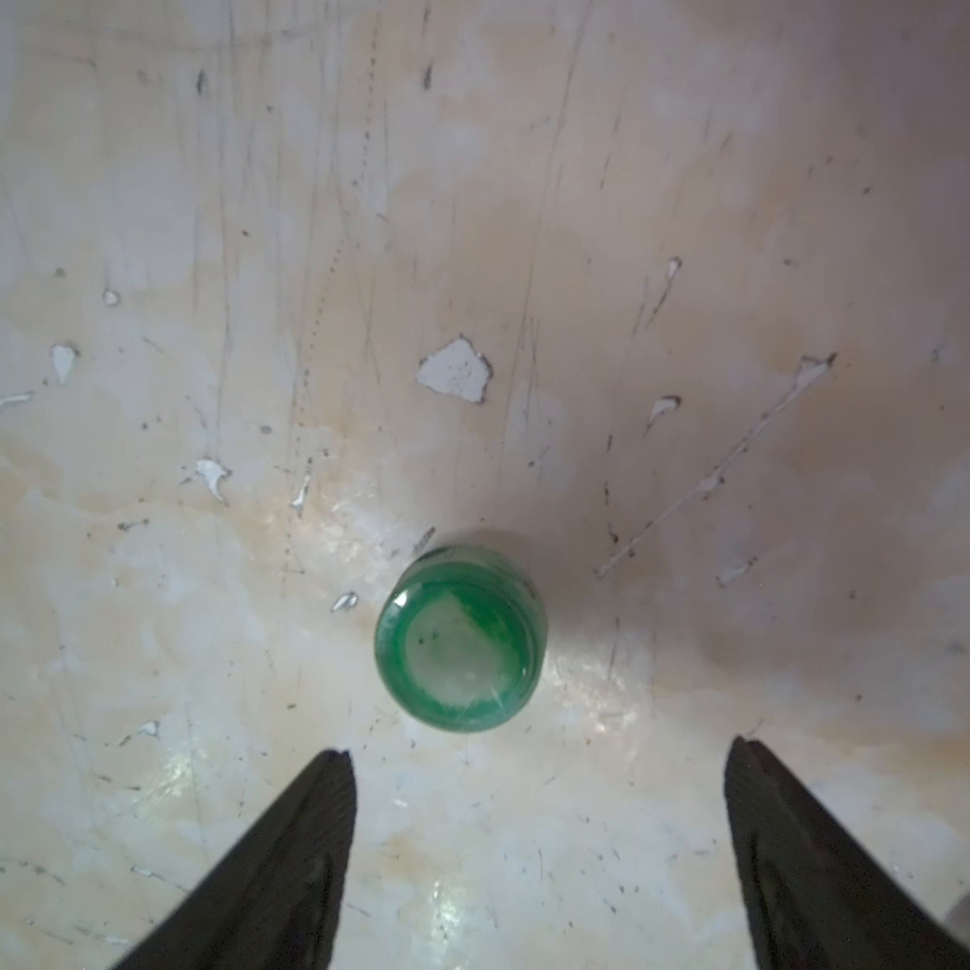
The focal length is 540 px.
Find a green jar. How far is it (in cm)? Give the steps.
Location: (461, 621)
Opposite edges: (387, 601), (538, 676)
Size in the image = sqrt((538 - 387)^2 + (676 - 601)^2) = 169 px
Actual size: about 3.2 cm
Depth = focal length * actual size / size in the image = 540 * 3.2 / 169 = 10.2 cm
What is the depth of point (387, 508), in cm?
11.1
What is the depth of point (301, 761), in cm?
12.6
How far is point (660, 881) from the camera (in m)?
0.125
